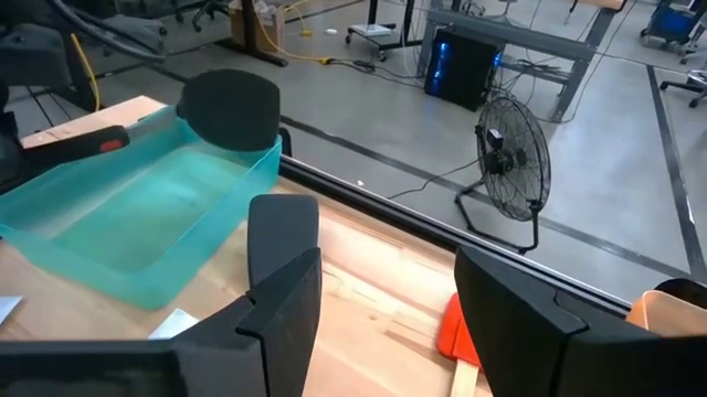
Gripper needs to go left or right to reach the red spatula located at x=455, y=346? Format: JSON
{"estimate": "right"}
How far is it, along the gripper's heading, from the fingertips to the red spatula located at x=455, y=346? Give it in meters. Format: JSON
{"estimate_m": 0.168}
